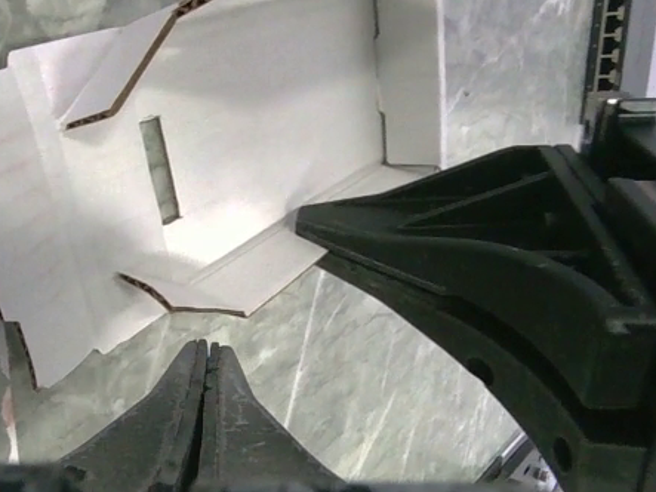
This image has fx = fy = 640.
So how far away from us is the spot at (317, 295) in this picture? Give it in centimeters. Reply in plain English. 25.4 cm from the camera.
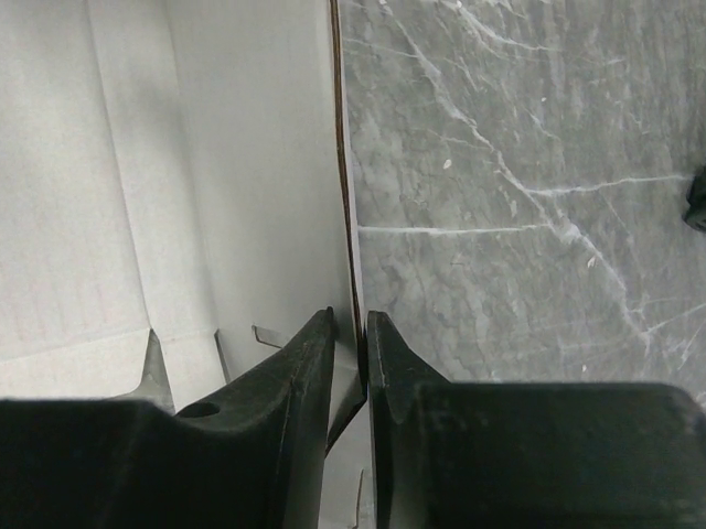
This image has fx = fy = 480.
So how far away from us is the spot at (623, 258) in this picture? Give it in centimeters. Reply in plain English. 32.7 cm from the camera.
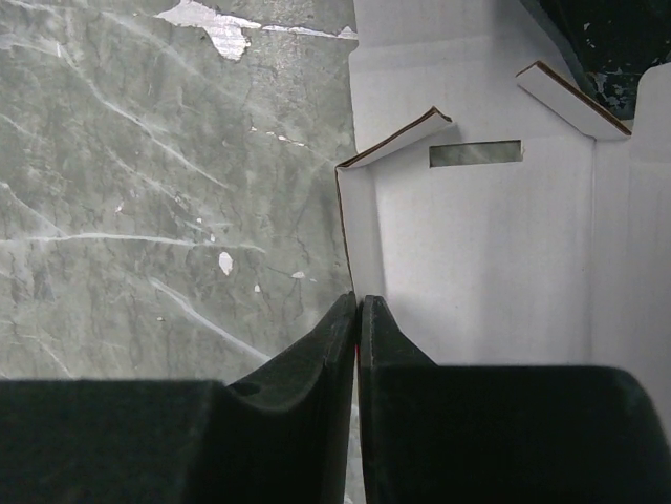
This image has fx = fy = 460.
So how far away from us is the spot at (341, 324) in this picture? Give it in centimeters. Reply in plain English. 11.6 cm from the camera.
